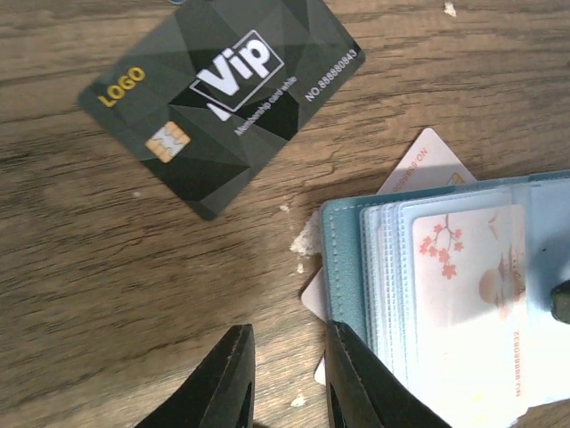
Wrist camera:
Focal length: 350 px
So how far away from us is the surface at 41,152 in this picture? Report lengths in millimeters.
around 98 millimeters
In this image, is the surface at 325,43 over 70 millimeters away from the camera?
yes
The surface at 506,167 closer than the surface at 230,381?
no
